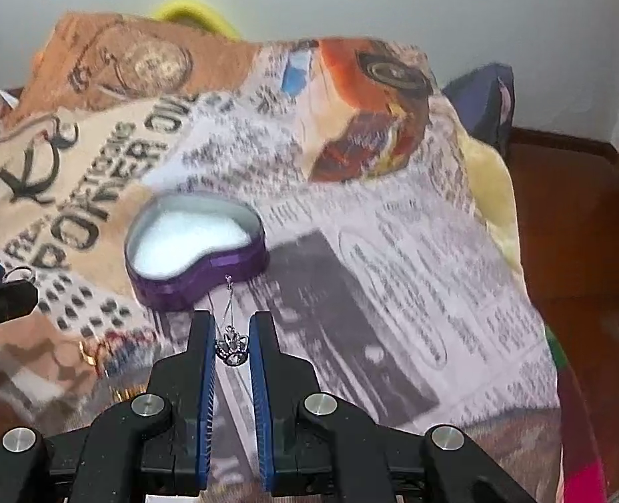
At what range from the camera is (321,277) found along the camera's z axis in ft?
0.95

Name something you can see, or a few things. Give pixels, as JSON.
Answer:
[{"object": "small silver crown-shaped earring", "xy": [232, 346]}]

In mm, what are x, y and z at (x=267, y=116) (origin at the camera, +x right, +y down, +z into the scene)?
(-53, -179, 525)

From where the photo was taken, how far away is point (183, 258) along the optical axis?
272mm

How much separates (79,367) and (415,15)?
1.51 metres

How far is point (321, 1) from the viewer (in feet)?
4.10

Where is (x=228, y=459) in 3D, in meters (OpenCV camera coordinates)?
(-0.037, 0.108, 0.190)

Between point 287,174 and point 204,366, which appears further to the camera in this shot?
point 287,174

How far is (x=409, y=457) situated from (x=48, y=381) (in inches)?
8.78

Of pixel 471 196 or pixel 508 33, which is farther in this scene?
pixel 508 33

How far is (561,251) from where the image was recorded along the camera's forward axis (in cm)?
126.3

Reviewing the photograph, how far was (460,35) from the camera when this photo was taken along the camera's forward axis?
1.34 metres

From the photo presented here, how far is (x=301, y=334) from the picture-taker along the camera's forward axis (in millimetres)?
253

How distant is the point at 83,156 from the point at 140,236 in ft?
0.53

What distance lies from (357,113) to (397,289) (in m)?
0.38

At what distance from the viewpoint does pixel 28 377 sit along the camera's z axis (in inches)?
7.79

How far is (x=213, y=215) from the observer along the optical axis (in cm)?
31.2

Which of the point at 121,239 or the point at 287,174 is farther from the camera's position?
the point at 287,174
